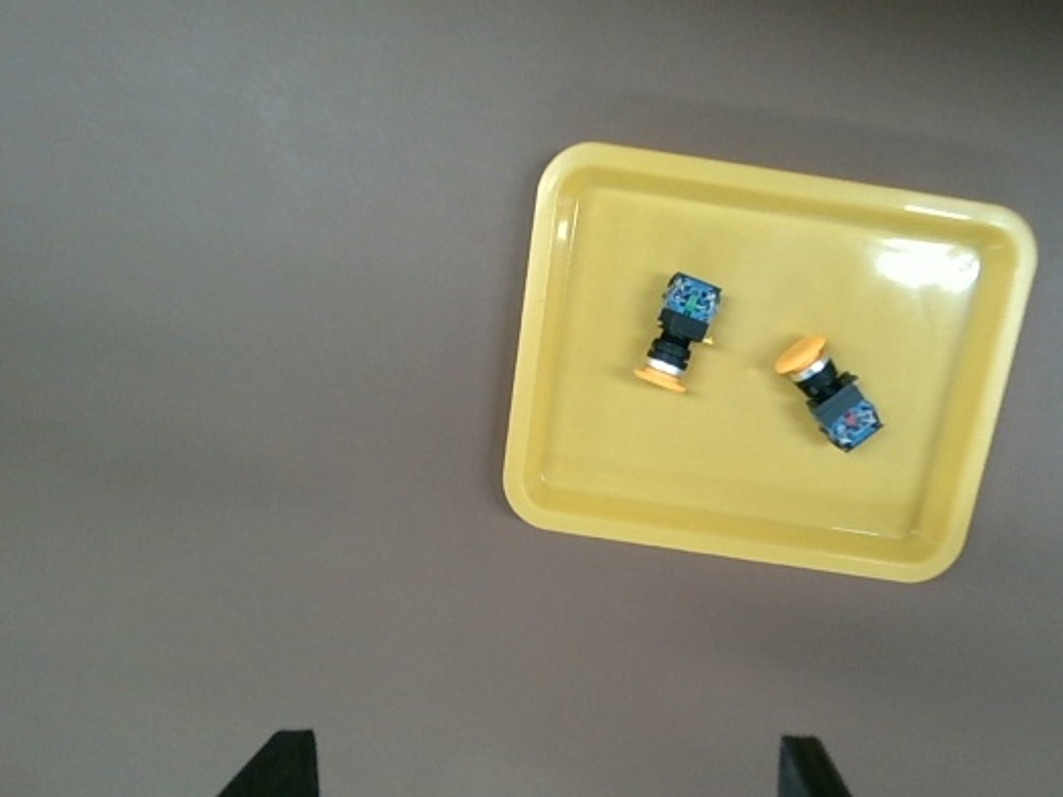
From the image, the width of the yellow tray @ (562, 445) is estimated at thirty-four centimetres.
